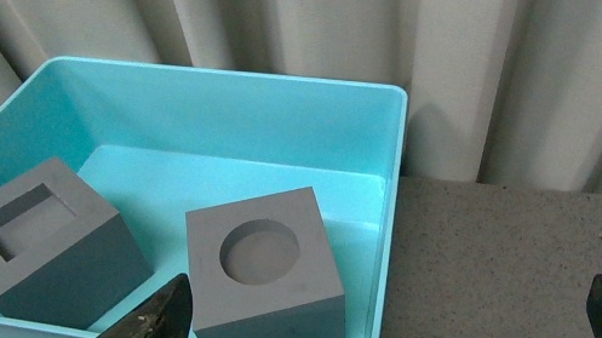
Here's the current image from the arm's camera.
Determine the axial distance between the fingertips and the blue box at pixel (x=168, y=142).
A. 16.4 centimeters
B. 35.4 centimeters
B
L/R offset to the blue box from the tips?
A. left 18.0 centimeters
B. right 18.0 centimeters
A
